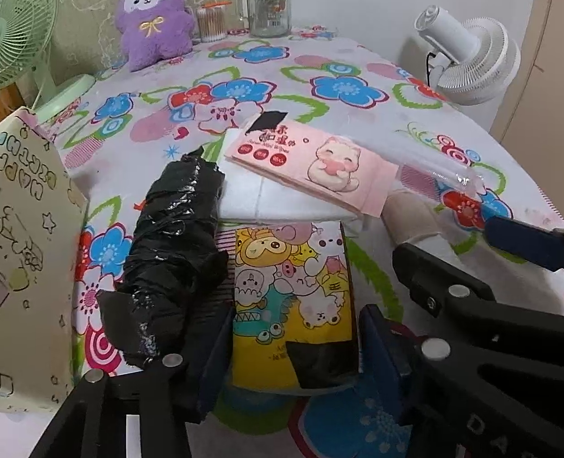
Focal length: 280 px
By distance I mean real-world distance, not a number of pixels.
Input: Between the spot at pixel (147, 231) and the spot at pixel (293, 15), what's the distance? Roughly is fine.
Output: ~629 mm
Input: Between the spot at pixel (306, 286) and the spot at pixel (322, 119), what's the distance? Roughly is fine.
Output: ~167 mm
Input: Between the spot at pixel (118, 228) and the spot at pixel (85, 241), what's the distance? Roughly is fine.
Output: ~30 mm
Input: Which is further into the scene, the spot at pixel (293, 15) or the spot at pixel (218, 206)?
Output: The spot at pixel (293, 15) is further away.
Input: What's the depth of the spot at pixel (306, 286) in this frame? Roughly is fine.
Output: 110 mm from the camera.
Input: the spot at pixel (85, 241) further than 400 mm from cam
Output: No
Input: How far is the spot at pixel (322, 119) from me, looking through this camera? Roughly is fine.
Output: 225 mm.
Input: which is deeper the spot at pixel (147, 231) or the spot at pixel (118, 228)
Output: the spot at pixel (118, 228)
